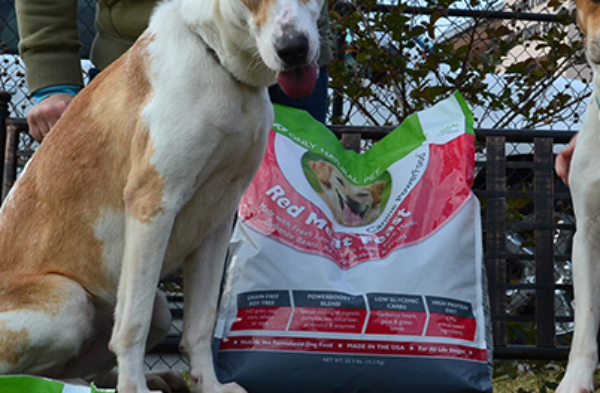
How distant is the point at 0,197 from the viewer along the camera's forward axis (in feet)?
9.93

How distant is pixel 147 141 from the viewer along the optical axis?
6.92 ft

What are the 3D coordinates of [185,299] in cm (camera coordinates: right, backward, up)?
(-25, -228, -23)

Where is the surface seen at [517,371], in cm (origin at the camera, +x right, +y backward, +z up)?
(68, -310, -55)

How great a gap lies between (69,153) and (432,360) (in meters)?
0.92

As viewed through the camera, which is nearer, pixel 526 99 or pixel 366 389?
pixel 366 389

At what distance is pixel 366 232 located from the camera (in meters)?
2.35

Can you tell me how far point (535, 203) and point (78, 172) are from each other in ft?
4.33

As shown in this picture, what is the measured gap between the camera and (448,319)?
2210 mm

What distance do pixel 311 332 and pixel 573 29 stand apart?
6.76 feet

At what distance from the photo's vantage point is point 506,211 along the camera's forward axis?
9.44ft

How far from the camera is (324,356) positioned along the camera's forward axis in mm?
2173

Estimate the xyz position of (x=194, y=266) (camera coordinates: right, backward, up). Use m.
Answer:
(-0.23, -2.27, -0.16)

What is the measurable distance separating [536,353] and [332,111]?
4.33 ft

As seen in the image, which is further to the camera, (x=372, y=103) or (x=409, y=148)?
(x=372, y=103)

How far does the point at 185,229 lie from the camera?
2.20 m

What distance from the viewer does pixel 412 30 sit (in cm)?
321

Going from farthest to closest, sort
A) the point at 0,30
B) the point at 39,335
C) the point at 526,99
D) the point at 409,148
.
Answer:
the point at 0,30, the point at 526,99, the point at 409,148, the point at 39,335

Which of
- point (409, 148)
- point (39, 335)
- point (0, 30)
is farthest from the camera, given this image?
point (0, 30)

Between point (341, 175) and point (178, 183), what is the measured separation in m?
0.52

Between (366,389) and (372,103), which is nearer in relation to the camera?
(366,389)

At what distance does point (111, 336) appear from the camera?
7.23 ft

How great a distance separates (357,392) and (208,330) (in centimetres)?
35
